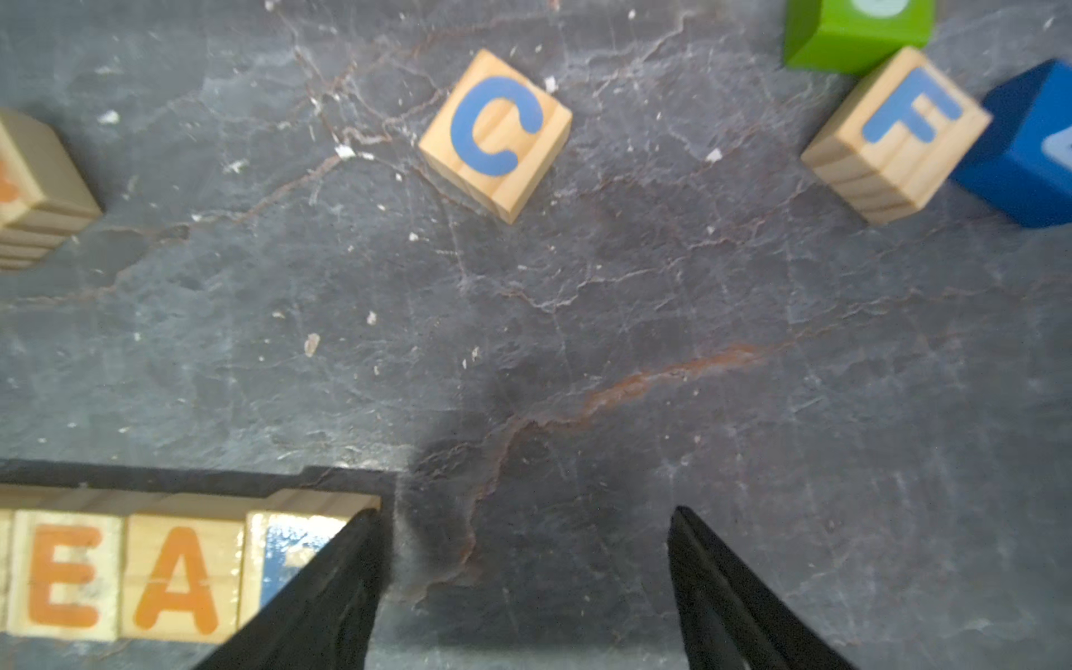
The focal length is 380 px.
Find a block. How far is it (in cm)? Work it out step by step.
Pixel: (493, 140)
Edges: (446, 100), (546, 171)
Size in the image = √((546 - 446)² + (171 - 100)²) = 123 px
True size ≈ 3.2 cm
Depth = focal length × true size / size in the image = 380 × 3.2 / 123 = 9.9 cm
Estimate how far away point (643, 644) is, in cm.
11.0
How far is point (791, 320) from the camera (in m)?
0.113
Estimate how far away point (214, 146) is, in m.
0.114
